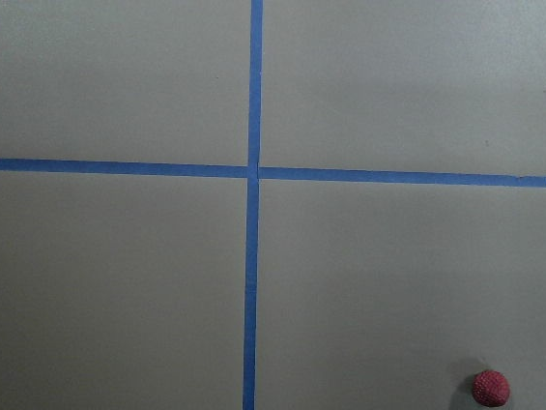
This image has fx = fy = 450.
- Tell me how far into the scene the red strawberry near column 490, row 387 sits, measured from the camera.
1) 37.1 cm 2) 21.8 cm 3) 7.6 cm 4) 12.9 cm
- 1
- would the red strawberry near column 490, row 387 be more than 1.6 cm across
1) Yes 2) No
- 1
